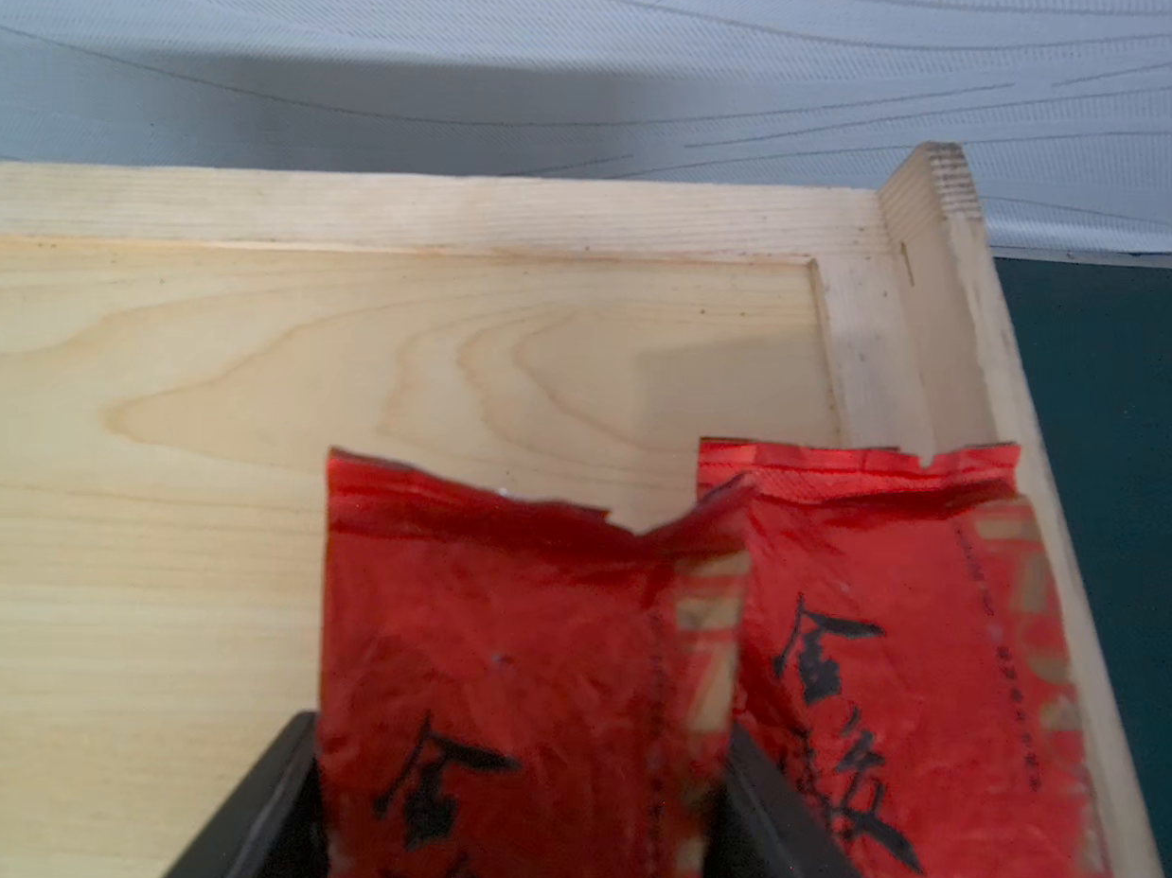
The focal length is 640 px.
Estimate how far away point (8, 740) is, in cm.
11.3
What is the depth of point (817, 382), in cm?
14.2
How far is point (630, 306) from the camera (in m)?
0.146
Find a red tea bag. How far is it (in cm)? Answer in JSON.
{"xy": [479, 798], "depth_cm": 7.1}
